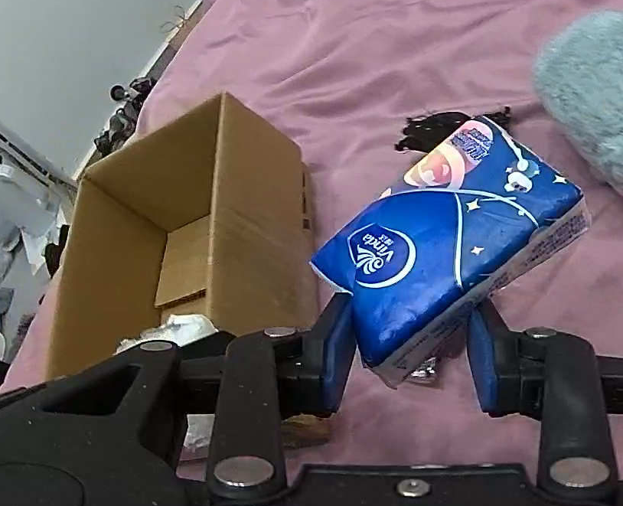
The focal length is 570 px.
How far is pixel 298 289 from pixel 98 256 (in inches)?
6.61

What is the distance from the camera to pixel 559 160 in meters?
0.29

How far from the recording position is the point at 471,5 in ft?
1.25

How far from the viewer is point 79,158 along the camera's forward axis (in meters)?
1.44

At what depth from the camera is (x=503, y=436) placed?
0.25 m

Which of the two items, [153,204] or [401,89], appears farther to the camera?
[153,204]

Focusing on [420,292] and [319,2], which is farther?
[319,2]

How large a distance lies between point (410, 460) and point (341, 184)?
0.630 feet

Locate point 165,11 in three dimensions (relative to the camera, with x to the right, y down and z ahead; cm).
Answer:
(-43.3, -65.7, 147.9)

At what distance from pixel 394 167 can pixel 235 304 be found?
14.5cm

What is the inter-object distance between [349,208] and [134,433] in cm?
31.1

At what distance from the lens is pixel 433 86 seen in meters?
0.37

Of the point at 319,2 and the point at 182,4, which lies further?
the point at 182,4

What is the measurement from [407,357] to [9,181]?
1.44m

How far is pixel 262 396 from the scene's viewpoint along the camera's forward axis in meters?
0.08

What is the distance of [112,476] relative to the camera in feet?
0.20

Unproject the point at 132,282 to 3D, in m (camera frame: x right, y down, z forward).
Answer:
(-0.137, 0.025, 0.424)

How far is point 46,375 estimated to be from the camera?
332 millimetres

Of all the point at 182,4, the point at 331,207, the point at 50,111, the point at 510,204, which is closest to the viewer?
the point at 510,204

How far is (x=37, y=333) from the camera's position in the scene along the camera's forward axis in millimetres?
519

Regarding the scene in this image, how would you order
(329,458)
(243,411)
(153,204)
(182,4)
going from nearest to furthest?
(243,411) → (329,458) → (153,204) → (182,4)

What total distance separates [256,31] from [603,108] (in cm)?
38.6

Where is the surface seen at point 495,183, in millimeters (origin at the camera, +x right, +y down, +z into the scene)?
(44, -16, 130)
